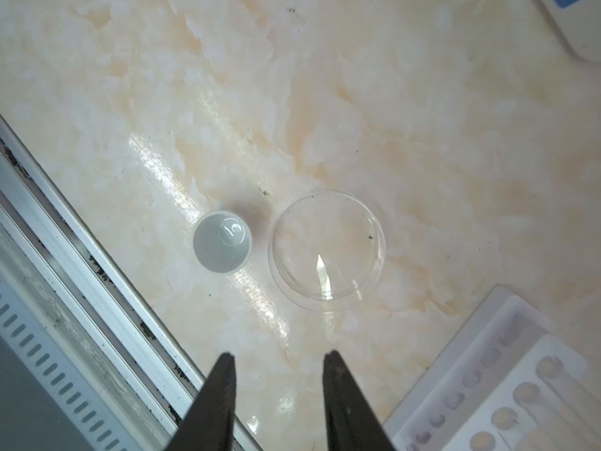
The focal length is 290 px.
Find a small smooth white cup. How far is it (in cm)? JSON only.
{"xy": [223, 243], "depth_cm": 21.2}
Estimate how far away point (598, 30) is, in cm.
17.9
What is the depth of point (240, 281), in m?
0.247
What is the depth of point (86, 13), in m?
0.228
